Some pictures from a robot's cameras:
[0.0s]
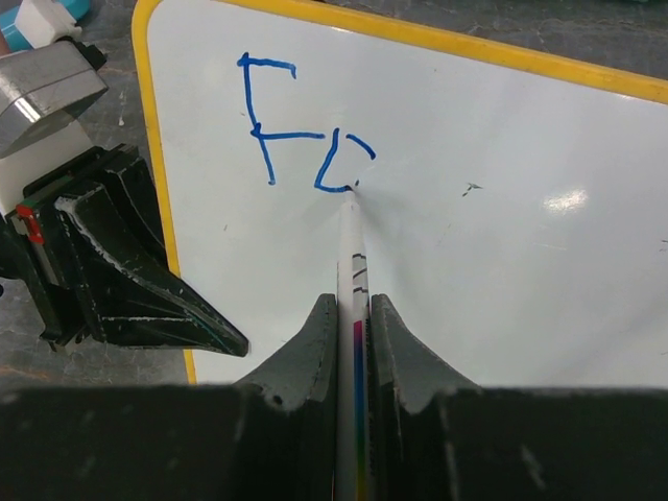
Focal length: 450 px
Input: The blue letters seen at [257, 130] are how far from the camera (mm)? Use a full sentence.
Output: Seen from the camera, the blue letters seen at [257, 130] lie at a depth of 180 mm.
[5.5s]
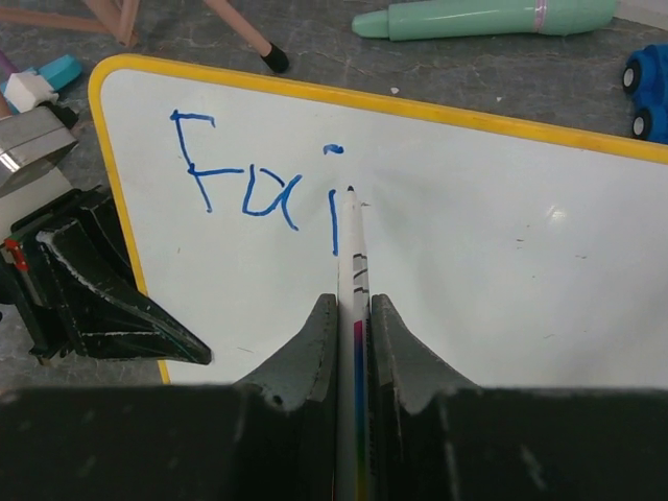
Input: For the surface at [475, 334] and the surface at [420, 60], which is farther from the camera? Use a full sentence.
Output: For the surface at [475, 334] versus the surface at [420, 60], the deeper object is the surface at [420, 60].
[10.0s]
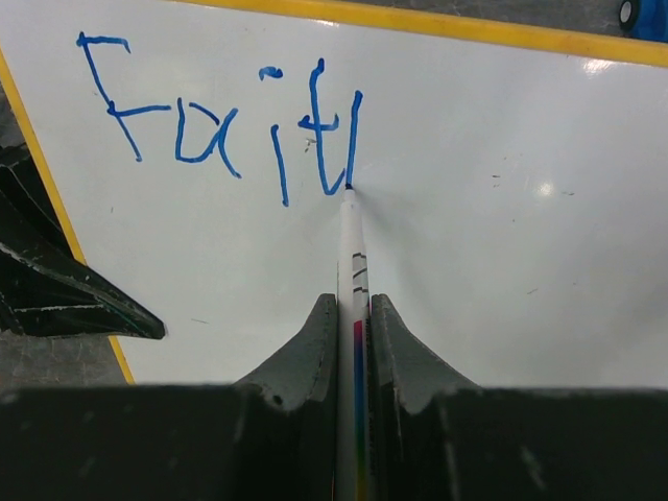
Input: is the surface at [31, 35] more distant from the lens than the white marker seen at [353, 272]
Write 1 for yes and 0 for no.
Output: 1
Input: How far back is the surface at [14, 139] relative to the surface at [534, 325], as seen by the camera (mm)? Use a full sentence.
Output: Relative to the surface at [534, 325], the surface at [14, 139] is further back by 207 mm.
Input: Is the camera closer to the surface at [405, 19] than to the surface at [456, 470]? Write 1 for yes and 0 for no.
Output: 0
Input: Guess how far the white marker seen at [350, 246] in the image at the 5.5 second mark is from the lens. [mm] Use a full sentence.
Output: The range from the camera to the white marker seen at [350, 246] in the image at the 5.5 second mark is 151 mm.
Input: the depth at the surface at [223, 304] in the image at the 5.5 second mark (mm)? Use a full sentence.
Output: The camera sees the surface at [223, 304] in the image at the 5.5 second mark at a depth of 275 mm.
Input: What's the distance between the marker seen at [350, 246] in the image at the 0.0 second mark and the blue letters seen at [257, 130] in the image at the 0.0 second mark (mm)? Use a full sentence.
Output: The distance from the marker seen at [350, 246] in the image at the 0.0 second mark to the blue letters seen at [257, 130] in the image at the 0.0 second mark is 64 mm.
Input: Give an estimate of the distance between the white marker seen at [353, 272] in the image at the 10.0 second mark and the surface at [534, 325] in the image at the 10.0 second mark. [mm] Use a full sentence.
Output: The straight-line distance between the white marker seen at [353, 272] in the image at the 10.0 second mark and the surface at [534, 325] in the image at the 10.0 second mark is 104 mm.
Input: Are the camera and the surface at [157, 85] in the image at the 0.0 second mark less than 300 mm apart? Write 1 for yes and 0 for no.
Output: 1
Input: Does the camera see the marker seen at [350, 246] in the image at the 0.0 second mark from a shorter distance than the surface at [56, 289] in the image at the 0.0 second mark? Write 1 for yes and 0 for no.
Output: 1
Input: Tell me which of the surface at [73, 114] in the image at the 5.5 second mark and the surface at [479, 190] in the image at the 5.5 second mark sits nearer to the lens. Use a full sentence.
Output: Between the surface at [73, 114] in the image at the 5.5 second mark and the surface at [479, 190] in the image at the 5.5 second mark, the one more in the foreground is the surface at [479, 190] in the image at the 5.5 second mark.
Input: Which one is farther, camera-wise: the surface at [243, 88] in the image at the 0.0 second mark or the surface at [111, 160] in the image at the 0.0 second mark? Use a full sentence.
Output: Out of the surface at [243, 88] in the image at the 0.0 second mark and the surface at [111, 160] in the image at the 0.0 second mark, the one further from the camera is the surface at [111, 160] in the image at the 0.0 second mark.
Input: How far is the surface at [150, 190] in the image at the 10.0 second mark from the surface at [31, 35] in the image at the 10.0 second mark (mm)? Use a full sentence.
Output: In the real scene, the surface at [150, 190] in the image at the 10.0 second mark and the surface at [31, 35] in the image at the 10.0 second mark are separated by 72 mm, point to point.
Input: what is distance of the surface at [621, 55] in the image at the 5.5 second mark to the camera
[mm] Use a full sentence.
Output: The photo places the surface at [621, 55] in the image at the 5.5 second mark at a depth of 403 mm.
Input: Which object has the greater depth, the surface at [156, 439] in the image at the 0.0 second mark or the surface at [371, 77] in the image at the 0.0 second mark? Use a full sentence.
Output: Comparing the surface at [371, 77] in the image at the 0.0 second mark and the surface at [156, 439] in the image at the 0.0 second mark, the more distant object is the surface at [371, 77] in the image at the 0.0 second mark.
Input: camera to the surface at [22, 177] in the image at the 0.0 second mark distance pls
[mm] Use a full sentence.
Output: From the lens, the surface at [22, 177] in the image at the 0.0 second mark is about 208 mm away.
